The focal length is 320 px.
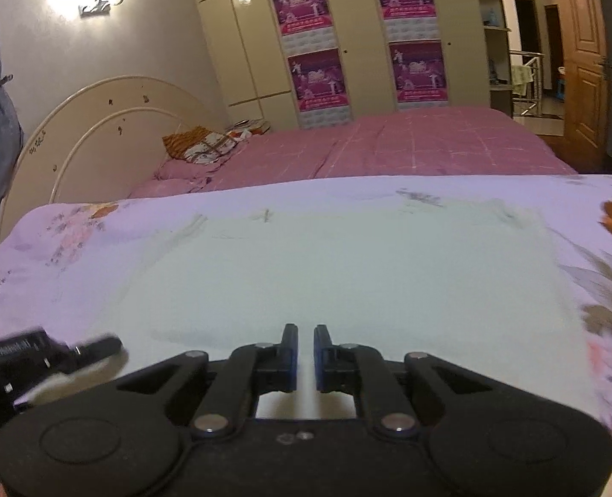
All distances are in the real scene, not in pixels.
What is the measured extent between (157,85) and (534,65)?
4.504 m

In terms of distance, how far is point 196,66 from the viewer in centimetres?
197.3

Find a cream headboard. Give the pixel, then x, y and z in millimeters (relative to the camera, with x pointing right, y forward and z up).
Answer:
(100, 116), at (-980, 1186, 637)

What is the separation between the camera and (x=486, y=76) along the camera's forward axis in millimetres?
1844

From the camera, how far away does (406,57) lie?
1.910 m

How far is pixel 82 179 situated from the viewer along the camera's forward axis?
1120 millimetres

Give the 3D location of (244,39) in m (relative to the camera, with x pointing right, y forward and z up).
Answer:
(-0.479, 2.033, 1.621)

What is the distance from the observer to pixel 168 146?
1.659 meters

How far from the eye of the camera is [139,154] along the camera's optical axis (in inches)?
57.66

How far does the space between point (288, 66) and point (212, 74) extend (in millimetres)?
613

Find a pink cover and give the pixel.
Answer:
(399, 146)

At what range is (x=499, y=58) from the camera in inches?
77.31

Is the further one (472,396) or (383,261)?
(383,261)

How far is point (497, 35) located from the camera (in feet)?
5.938

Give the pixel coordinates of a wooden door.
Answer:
[582, 65]

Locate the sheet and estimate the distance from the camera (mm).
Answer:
(57, 240), 439 mm

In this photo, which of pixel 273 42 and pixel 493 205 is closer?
pixel 493 205

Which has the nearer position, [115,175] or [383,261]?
[383,261]

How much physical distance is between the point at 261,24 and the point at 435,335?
251.7 centimetres

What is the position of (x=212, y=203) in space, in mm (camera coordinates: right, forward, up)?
(-127, 413, 61)

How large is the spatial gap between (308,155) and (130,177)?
2.960 ft
